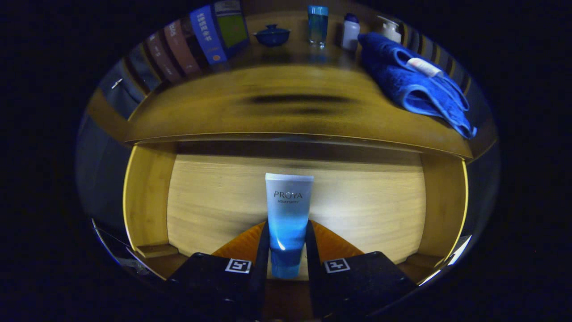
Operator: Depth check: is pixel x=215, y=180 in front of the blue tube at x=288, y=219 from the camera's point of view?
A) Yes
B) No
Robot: B
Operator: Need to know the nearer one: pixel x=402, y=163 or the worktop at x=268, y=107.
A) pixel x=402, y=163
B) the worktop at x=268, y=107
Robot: B
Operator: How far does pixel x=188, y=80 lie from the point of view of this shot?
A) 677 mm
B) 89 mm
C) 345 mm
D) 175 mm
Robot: D
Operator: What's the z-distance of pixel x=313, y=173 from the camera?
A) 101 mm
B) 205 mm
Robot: B
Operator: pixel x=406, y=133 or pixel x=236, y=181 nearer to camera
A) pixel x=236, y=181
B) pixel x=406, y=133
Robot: B
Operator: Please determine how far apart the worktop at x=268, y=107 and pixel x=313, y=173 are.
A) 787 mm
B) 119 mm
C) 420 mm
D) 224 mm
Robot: B
